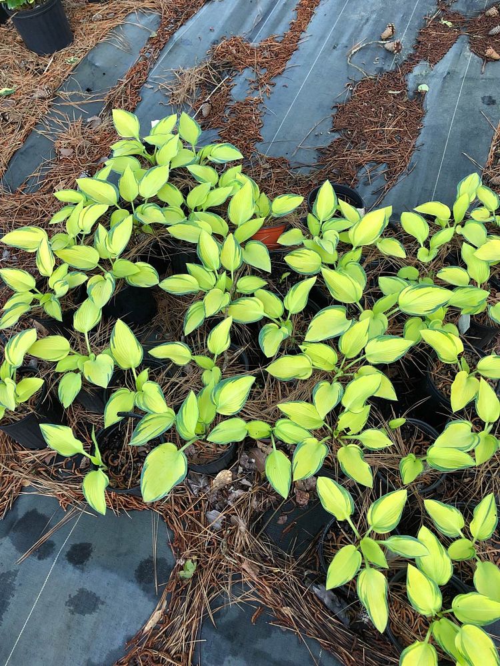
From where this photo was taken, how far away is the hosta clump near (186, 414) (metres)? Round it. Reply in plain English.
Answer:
Seen from the camera, the hosta clump near (186, 414) lies at a depth of 0.81 m.
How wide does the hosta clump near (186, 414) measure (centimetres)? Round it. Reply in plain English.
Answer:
Width-wise, the hosta clump near (186, 414) comes in at 24 cm.
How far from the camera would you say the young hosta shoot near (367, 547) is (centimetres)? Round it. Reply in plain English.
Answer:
The camera is separated from the young hosta shoot near (367, 547) by 76 cm.
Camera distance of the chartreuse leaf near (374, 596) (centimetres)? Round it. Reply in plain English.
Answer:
The chartreuse leaf near (374, 596) has a depth from the camera of 70 cm.
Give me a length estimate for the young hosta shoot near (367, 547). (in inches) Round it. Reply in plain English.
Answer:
The span of the young hosta shoot near (367, 547) along its longest direction is 10 in.
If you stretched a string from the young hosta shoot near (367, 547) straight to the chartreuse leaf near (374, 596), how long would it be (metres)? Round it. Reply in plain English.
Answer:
Measured point to point, the young hosta shoot near (367, 547) and the chartreuse leaf near (374, 596) are 0.07 m apart.
